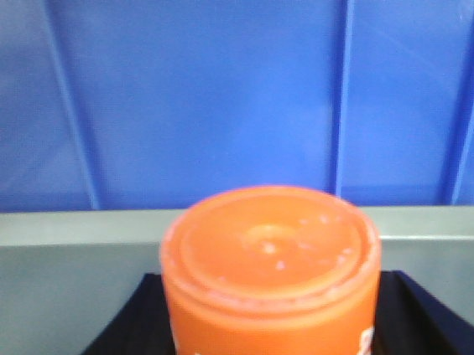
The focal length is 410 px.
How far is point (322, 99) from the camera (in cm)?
21.4
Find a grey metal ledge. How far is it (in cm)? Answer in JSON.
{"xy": [68, 243], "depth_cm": 23.0}
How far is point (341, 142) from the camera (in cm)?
22.4
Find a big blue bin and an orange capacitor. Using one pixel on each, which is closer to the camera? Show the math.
Big blue bin: pixel (210, 100), depth: about 21.1 cm
Orange capacitor: pixel (268, 252), depth: about 7.9 cm
Depths: 7.9 < 21.1
Answer: orange capacitor
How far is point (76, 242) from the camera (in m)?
0.230
